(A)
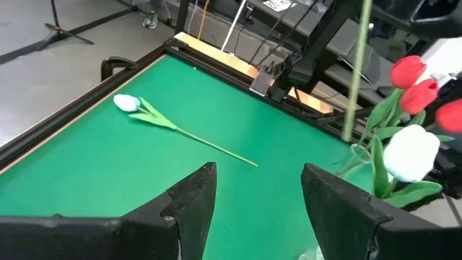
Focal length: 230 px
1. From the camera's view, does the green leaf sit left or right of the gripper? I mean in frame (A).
right
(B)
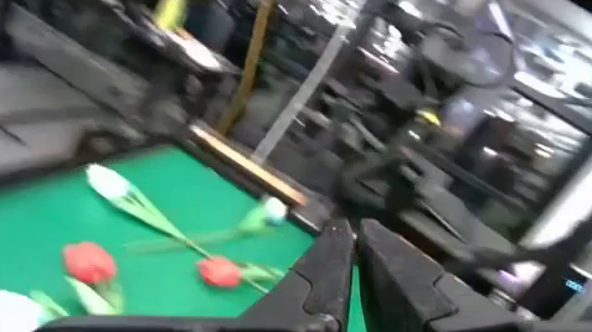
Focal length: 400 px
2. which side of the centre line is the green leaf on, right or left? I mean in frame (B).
left
